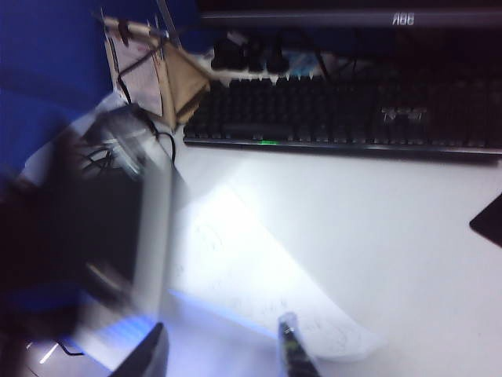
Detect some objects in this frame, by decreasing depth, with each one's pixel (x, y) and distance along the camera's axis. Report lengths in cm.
white paper sheet: [142, 83]; 60.5 cm
brown cardboard box: [182, 80]; 58.9 cm
black cable: [357, 34]; 58.2 cm
black keyboard: [463, 117]; 41.7 cm
white paper sheet: [222, 258]; 40.8 cm

